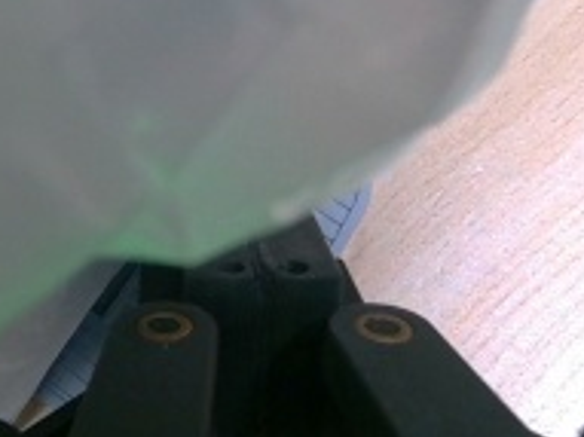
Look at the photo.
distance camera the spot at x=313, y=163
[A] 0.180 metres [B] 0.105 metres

[B] 0.105 metres

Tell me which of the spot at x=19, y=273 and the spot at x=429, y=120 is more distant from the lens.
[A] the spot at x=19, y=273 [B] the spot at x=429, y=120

[B] the spot at x=429, y=120

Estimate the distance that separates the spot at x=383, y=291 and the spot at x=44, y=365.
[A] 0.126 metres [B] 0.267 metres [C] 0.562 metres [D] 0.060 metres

[D] 0.060 metres

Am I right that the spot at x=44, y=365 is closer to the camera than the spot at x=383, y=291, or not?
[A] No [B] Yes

[B] Yes

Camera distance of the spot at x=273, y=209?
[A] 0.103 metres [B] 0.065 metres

[A] 0.103 metres

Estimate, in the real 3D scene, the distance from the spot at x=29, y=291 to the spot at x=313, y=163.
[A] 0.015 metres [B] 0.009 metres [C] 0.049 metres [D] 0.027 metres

[C] 0.049 metres

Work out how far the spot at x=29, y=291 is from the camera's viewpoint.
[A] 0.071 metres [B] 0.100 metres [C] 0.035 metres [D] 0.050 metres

[B] 0.100 metres

